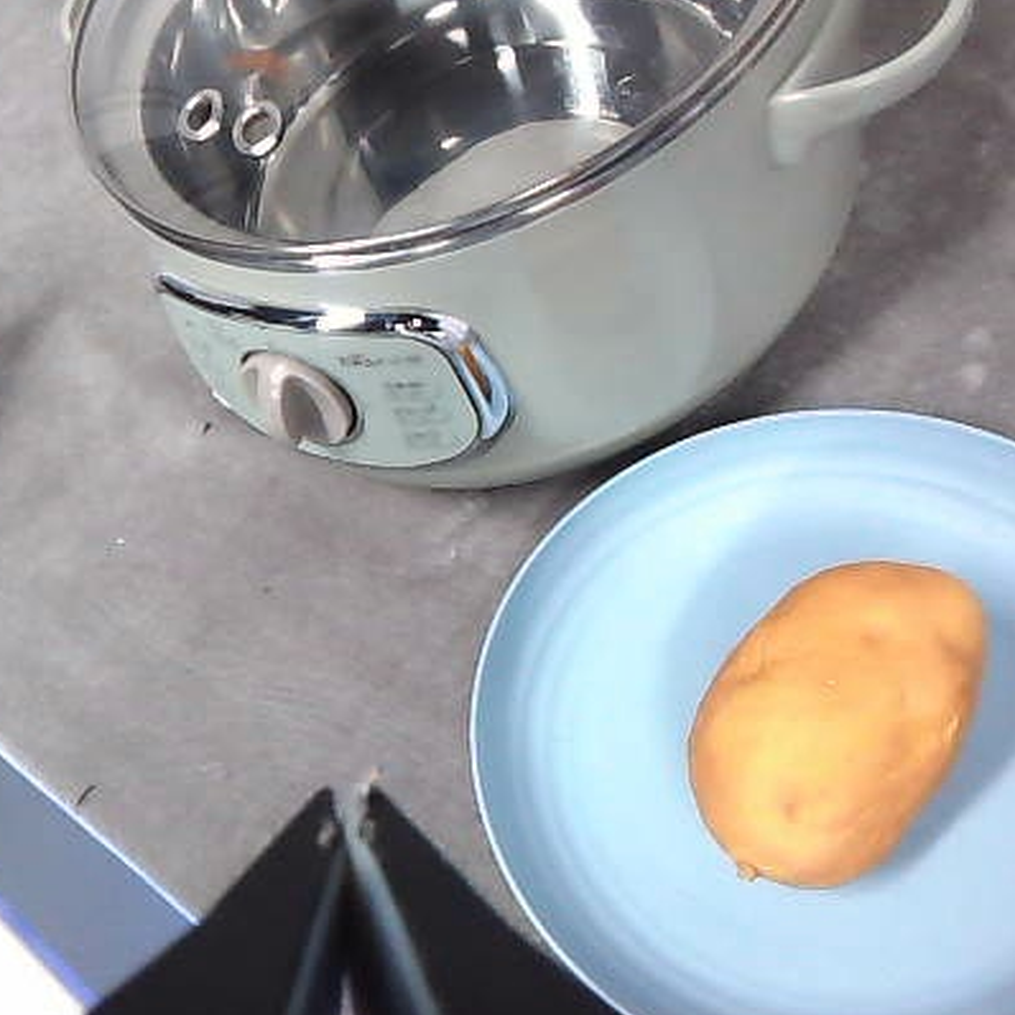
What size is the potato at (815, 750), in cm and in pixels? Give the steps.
True size ≈ 9.4 cm
Opposite edges: (737, 868), (936, 568)
Size in pixels = sqrt((936 - 737)^2 + (868 - 568)^2) = 360 px
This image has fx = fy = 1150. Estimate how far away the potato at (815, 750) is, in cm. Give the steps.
Depth = focal length * true size / size in pixels = 1150 * 9.4 / 360 = 30.0 cm
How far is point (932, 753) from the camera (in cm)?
28.6
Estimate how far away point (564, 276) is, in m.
0.312
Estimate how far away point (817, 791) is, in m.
0.285
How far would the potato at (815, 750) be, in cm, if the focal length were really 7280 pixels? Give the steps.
Depth = focal length * true size / size in pixels = 7280 * 9.4 / 360 = 190.1 cm
